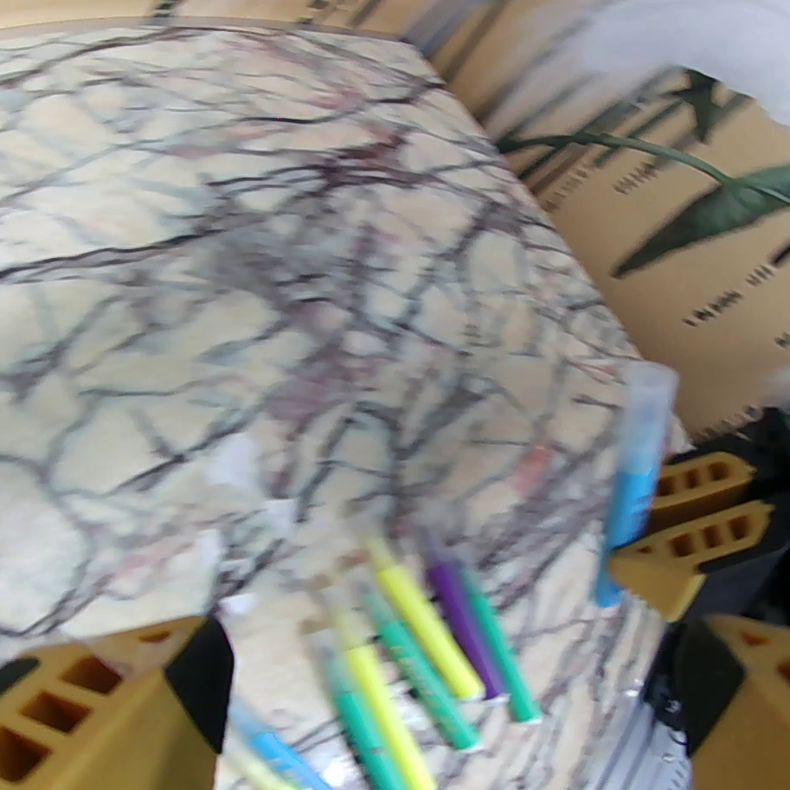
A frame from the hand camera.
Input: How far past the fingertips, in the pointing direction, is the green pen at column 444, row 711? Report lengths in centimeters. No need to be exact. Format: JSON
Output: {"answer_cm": 10}
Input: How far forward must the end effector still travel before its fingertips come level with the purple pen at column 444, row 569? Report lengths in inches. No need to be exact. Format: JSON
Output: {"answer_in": 7}
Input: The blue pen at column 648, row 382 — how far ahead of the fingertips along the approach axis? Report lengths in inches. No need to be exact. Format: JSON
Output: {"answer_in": 4}
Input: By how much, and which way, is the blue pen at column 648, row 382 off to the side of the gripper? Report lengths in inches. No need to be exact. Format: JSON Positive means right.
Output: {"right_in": 3}
